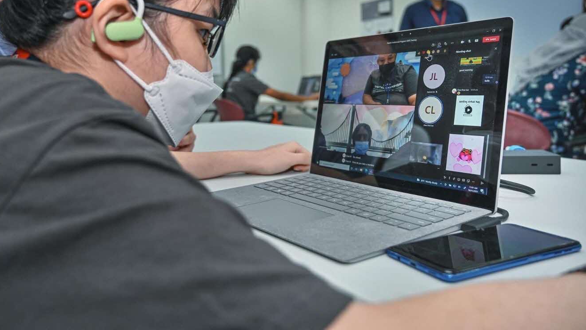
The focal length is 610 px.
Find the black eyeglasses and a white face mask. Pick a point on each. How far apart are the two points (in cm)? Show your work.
Black eyeglasses: pixel (209, 37), depth ≈ 59.2 cm
White face mask: pixel (173, 88), depth ≈ 56.9 cm
Difference in the image plane ≈ 6.0 cm
Depth difference = 59.2 − 56.9 = 2.3 cm
Distance = √(difference in the image plane² + depth difference²) = √(6.0² + 2.3²) = 6.4 cm
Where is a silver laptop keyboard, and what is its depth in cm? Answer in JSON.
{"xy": [365, 202], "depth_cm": 59.6}
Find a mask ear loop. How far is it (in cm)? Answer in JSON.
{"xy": [147, 29], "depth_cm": 52.4}
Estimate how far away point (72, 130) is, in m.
0.366
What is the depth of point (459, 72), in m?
0.595
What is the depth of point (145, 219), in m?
0.348
